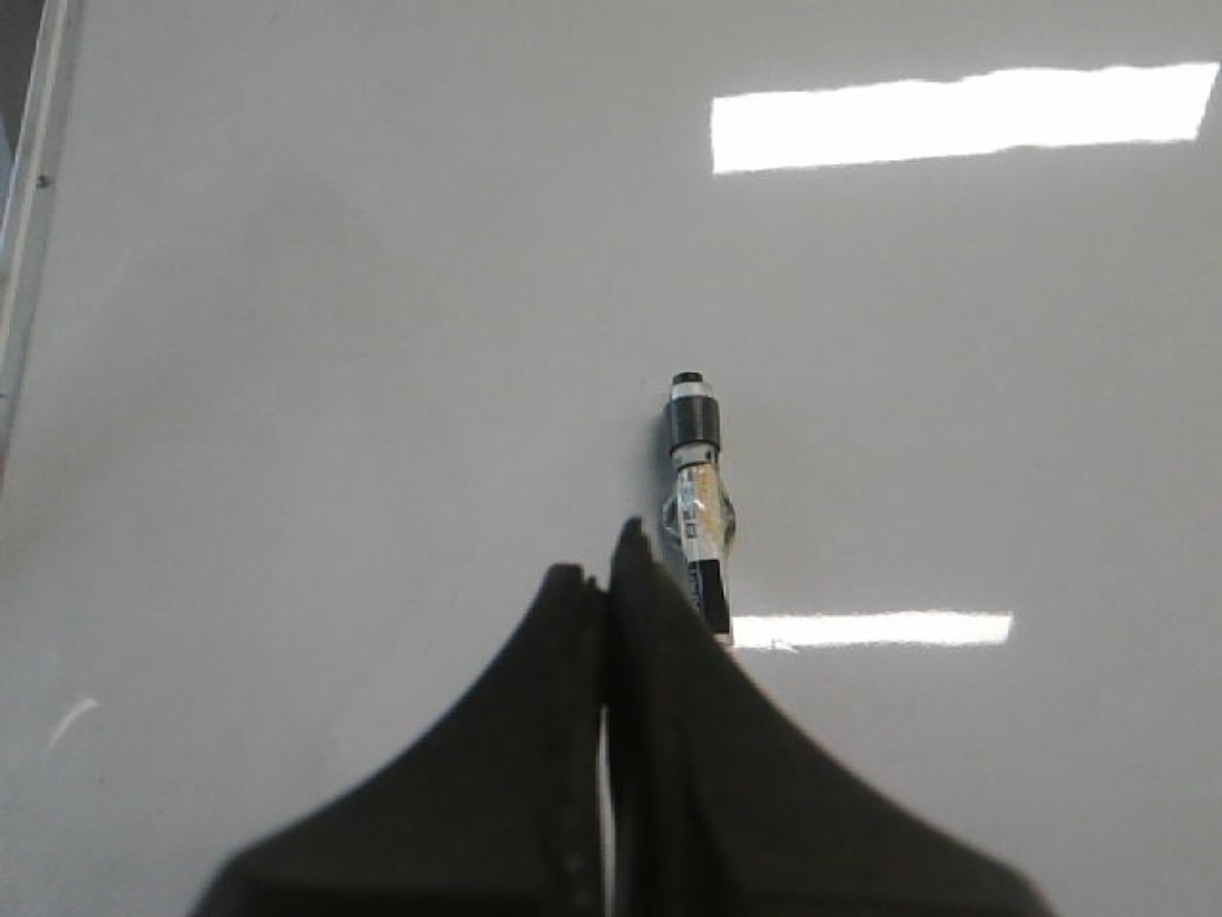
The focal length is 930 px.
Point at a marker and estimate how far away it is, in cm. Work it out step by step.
Location: (697, 514)
Edges: (663, 509), (732, 509)
Apparent span = 732 - 663 = 69 px
Physical span ≈ 2.9 cm
Depth = focal length · physical span / apparent span = 930 · 2.9 / 69 = 39.1 cm
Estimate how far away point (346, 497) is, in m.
0.404
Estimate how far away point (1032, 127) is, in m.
0.448
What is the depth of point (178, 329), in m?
0.432
